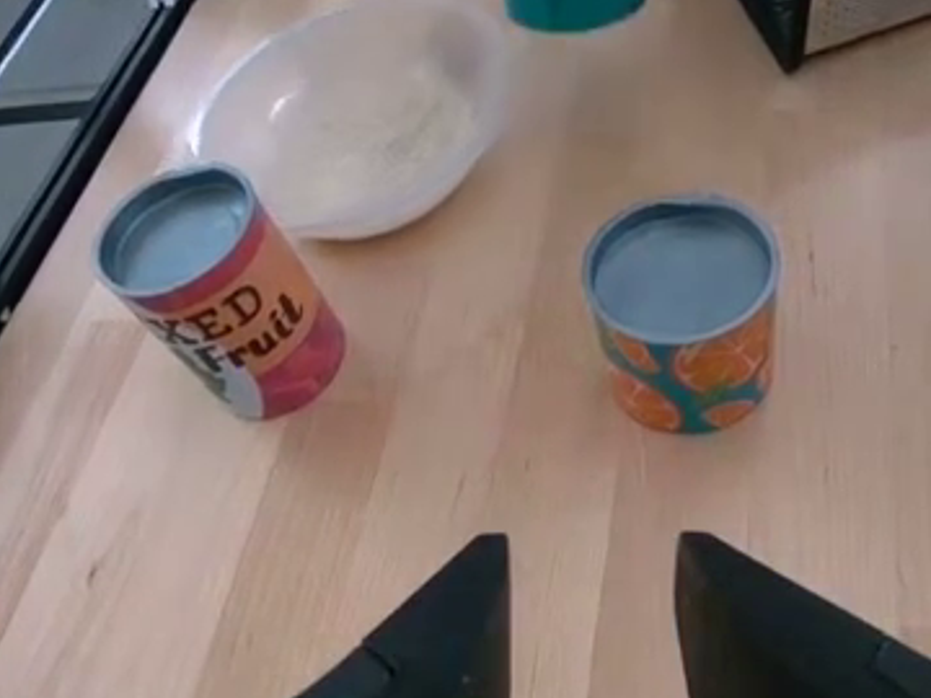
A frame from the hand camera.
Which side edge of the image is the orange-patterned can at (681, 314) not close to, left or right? left
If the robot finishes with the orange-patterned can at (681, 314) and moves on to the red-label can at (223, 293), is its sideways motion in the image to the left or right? left
